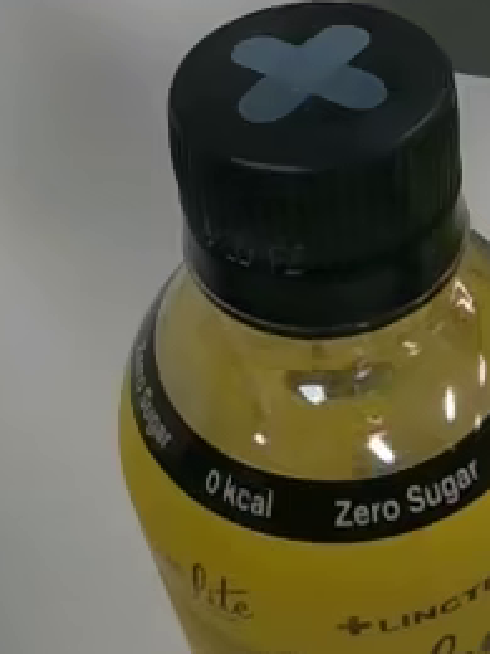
How far is point [355, 509] from where the picture was taken? Roughly is fine. Answer: 114 millimeters
From the camera's point of view, which is nearer: point [473, 23] or point [383, 340]? Answer: point [383, 340]
How much distance separates the camera from point [21, 205]? Roughly is fine. Answer: 404 millimeters
What's the camera depth reading for point [79, 572]? Roughly is fine. Answer: 300 millimeters
What's the length of the vector from point [327, 162] to point [21, 205]? Roughly is fine. Answer: 329 millimeters
Not the pixel distance, the real one: how far is point [355, 509] from point [451, 38]? Roughly is fine. Answer: 337 millimeters
What's the camera's distance to point [451, 38]? Roughly is fine. Answer: 410 millimeters
Would you say point [327, 162] lies more than 40 millimeters from where the camera is? Answer: yes
